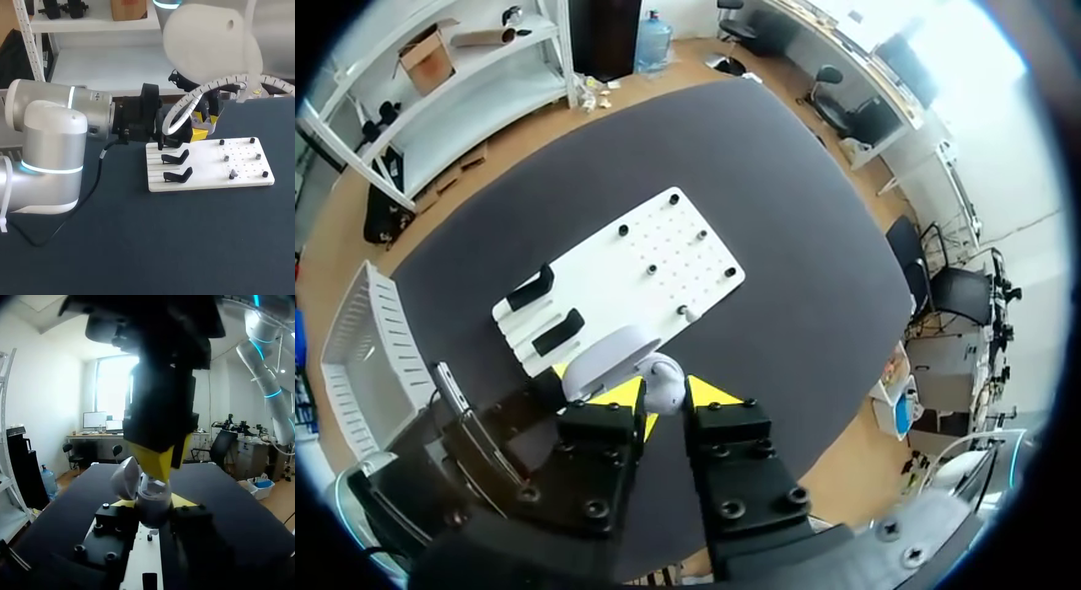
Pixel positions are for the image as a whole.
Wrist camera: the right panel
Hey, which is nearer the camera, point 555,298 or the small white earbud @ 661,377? Of point 555,298 and the small white earbud @ 661,377, the shallower in depth is the small white earbud @ 661,377.
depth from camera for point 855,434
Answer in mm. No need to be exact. Point 855,434 is at a depth of 1065 mm.
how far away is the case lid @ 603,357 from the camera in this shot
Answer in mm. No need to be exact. By my estimate, the case lid @ 603,357 is 98 mm from the camera.
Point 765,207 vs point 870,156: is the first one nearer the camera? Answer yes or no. yes
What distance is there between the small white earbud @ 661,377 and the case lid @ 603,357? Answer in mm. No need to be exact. Straight-line distance, the small white earbud @ 661,377 to the case lid @ 603,357: 29 mm.
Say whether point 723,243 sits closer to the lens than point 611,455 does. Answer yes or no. no
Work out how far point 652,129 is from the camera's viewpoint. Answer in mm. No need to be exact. The camera is separated from point 652,129 by 360 mm.
